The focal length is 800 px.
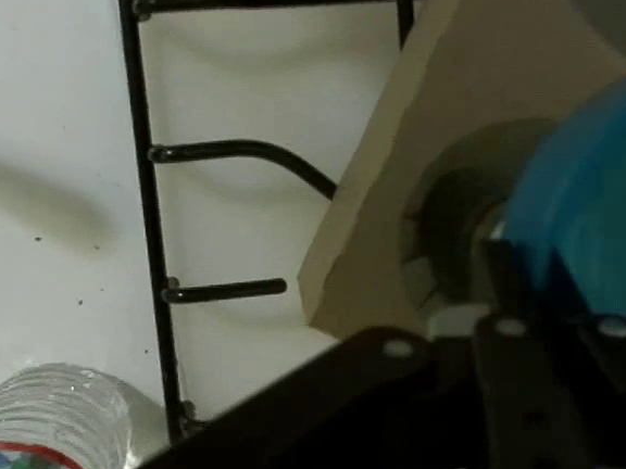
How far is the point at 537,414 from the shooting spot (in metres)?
0.097

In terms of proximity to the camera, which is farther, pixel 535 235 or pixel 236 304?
pixel 236 304

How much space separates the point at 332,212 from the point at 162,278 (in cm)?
12.4

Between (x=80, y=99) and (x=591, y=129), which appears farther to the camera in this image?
(x=80, y=99)

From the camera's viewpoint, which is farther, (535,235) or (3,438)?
(3,438)

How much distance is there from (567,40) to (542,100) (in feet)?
0.067

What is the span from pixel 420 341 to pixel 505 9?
0.511ft

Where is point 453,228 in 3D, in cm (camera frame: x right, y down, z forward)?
(4.6, -0.2, 25.5)

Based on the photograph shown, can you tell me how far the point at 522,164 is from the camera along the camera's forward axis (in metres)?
0.254

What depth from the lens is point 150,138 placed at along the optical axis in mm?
357

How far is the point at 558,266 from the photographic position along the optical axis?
0.491 ft

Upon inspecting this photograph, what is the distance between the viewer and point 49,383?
0.333 metres

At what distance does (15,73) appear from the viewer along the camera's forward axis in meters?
0.349

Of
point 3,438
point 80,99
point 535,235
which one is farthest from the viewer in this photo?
point 80,99

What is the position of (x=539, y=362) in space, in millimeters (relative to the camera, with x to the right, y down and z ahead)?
(33, 19, 116)

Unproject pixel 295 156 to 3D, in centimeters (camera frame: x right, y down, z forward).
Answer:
(-0.8, -3.5, 36.0)

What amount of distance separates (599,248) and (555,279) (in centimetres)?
6.1

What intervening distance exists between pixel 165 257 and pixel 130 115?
6.5cm

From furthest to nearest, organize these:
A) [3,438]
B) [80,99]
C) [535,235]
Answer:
[80,99]
[3,438]
[535,235]

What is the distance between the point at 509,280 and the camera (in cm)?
14.8

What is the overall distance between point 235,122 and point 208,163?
22 mm

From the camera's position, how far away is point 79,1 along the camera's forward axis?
34.6 centimetres

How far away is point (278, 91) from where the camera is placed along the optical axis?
1.164 ft
